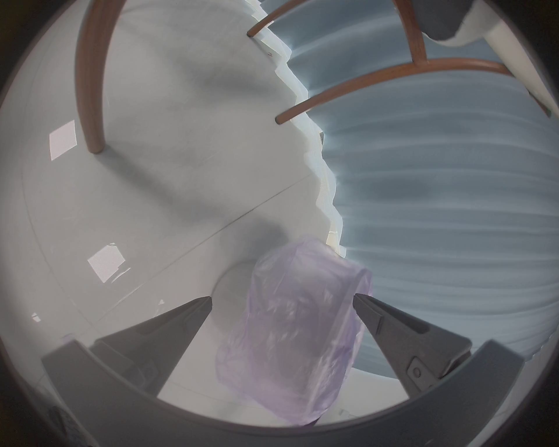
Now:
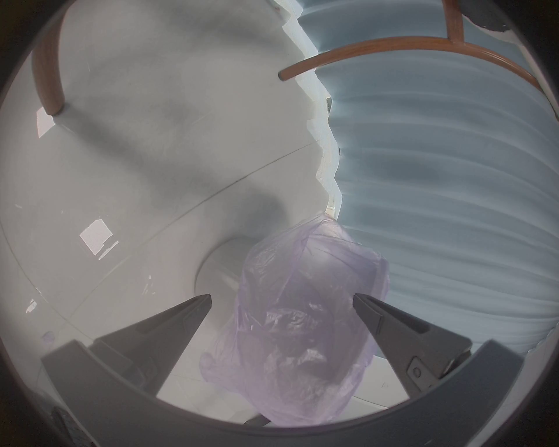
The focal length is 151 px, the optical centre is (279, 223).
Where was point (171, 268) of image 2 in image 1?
[190, 286]
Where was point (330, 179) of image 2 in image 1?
[329, 205]
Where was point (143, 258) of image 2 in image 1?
[168, 277]
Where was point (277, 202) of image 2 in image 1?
[280, 230]
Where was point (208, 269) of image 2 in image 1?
[222, 289]
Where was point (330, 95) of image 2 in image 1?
[322, 130]
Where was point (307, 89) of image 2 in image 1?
[302, 128]
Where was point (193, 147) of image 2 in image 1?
[209, 187]
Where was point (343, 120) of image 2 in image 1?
[335, 151]
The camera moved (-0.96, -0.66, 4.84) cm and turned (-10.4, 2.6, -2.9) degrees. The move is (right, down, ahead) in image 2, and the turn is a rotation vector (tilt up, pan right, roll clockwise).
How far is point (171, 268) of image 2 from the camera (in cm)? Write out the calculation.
Match in image 1: (190, 286)
Lens distortion: too large to triangulate
Depth ≈ 19.5 cm
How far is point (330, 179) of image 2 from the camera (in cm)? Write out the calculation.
Match in image 1: (329, 205)
Lens distortion: small
With the camera's turn undone = (329, 205) rotated by (10.4, -2.6, 2.9) degrees = (325, 179)
Parallax in x = 325 - 330 = -5 px, too small to triangulate
Depth ≈ 61.0 cm
